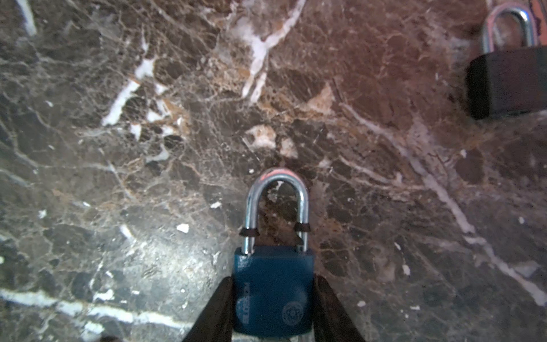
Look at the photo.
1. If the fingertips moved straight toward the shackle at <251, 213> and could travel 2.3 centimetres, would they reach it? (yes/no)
No
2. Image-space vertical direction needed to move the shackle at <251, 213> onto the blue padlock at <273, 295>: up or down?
down
